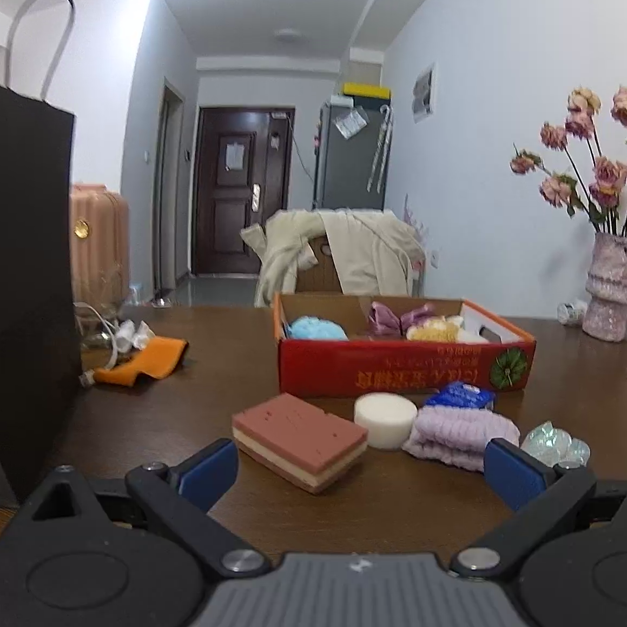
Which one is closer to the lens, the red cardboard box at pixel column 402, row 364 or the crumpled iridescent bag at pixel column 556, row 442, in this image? the crumpled iridescent bag
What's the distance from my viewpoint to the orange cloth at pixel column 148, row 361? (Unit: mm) ~465 mm
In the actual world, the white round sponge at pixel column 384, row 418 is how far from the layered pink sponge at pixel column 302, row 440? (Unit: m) ~0.080 m
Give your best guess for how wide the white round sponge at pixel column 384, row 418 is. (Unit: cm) ~5.5 cm
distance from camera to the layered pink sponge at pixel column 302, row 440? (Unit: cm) ~31.1 cm
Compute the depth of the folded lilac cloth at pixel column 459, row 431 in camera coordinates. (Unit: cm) ~32.9 cm
